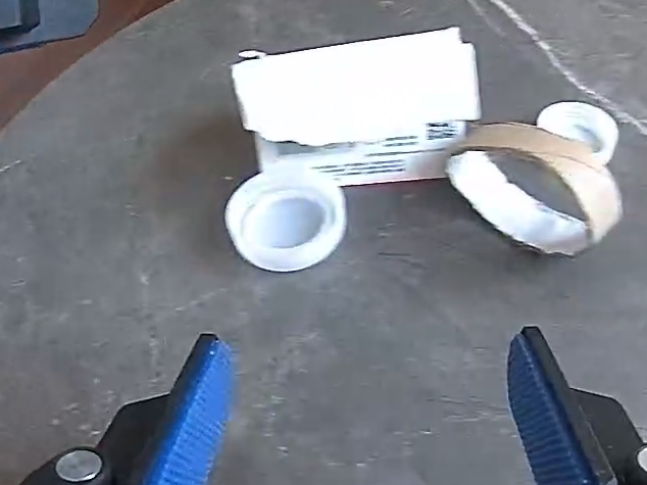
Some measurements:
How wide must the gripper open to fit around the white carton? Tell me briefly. Close to 73mm.
